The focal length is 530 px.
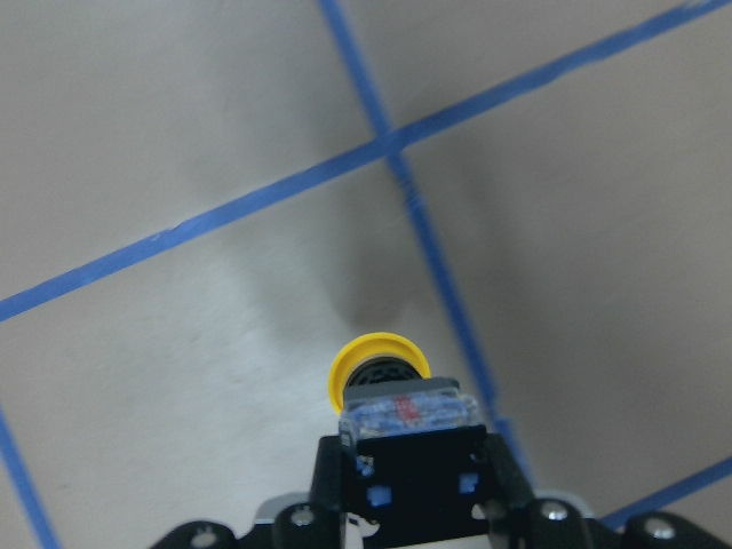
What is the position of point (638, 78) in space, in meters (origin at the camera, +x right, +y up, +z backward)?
(0.147, 0.108, -0.289)

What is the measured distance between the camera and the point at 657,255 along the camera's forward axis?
293 mm

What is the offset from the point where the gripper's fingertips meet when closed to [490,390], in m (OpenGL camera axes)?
(0.053, -0.005, -0.129)

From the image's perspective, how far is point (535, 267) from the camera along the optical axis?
0.289 m

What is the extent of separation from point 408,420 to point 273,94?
0.667ft

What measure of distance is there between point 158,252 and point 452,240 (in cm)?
15.6

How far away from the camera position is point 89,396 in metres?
0.278

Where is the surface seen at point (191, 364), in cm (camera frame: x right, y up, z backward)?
(-9.4, -4.6, -28.0)

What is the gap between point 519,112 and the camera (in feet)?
0.941

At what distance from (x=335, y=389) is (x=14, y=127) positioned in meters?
0.222

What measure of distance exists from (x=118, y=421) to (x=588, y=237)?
0.887ft

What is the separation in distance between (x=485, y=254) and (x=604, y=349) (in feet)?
0.278

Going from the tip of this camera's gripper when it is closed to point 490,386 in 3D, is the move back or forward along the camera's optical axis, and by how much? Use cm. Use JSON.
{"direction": "forward", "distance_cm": 12.9}

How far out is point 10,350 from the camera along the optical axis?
0.275m

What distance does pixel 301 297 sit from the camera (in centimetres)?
28.3

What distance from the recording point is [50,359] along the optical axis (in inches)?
10.88

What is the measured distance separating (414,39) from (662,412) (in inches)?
9.68

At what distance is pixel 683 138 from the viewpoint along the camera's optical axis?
0.292 m

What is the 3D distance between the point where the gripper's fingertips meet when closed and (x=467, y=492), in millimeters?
29

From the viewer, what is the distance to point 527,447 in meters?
0.291

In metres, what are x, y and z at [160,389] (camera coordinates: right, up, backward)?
(-0.110, -0.060, -0.280)

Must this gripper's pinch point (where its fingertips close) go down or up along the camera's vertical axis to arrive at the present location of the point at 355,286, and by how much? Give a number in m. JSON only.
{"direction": "up", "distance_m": 0.052}
